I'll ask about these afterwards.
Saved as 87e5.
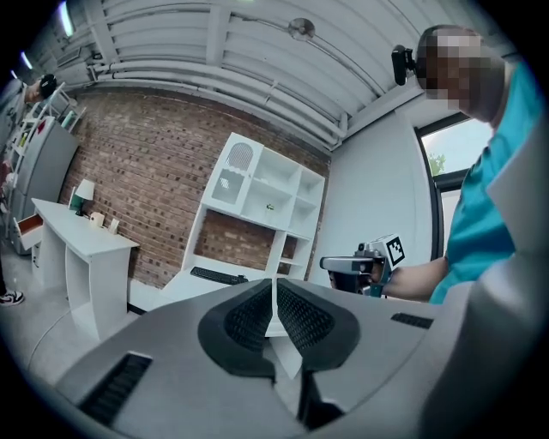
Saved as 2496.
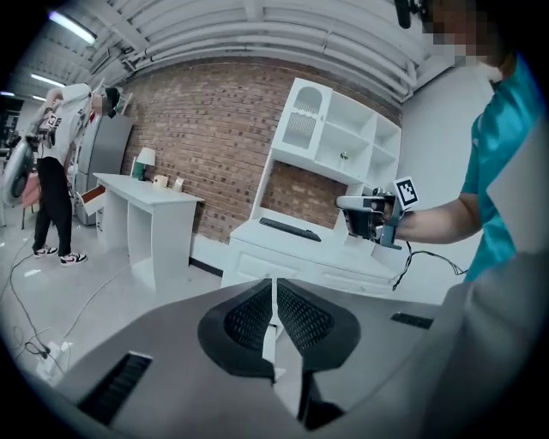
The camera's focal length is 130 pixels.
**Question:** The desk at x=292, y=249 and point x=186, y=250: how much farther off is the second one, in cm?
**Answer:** Point x=186, y=250 sits deeper in the scene than the desk at x=292, y=249, by 54.1 centimeters.

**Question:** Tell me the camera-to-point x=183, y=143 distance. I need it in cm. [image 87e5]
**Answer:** Point x=183, y=143 lies at roughly 107.2 centimeters from the camera.

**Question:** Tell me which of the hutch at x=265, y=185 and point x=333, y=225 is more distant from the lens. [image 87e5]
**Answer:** Of the hutch at x=265, y=185 and point x=333, y=225, the one with the larger depth is point x=333, y=225.

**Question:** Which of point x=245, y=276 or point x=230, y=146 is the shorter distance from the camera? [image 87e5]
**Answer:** Of point x=245, y=276 and point x=230, y=146, the camera is closer to point x=230, y=146.

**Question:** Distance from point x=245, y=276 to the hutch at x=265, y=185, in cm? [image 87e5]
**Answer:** The segment joining the hutch at x=265, y=185 and point x=245, y=276 has a length of 84.2 centimeters.

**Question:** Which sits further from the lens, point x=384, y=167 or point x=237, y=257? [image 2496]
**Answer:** Between point x=237, y=257 and point x=384, y=167, the one lying at greater depth is point x=384, y=167.

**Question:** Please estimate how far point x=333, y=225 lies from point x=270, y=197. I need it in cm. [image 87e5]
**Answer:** The actual distance between point x=333, y=225 and point x=270, y=197 is close to 79.5 centimeters.

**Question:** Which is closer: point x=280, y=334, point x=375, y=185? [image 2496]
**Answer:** In the depth comparison of point x=280, y=334 and point x=375, y=185, the closer one is point x=280, y=334.

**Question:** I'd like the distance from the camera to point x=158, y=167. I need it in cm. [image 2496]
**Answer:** Relative to the camera, point x=158, y=167 sits at a depth of 115.5 centimeters.

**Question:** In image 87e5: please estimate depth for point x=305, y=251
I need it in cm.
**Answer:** Measured from the camera, point x=305, y=251 is 120.7 centimeters away.

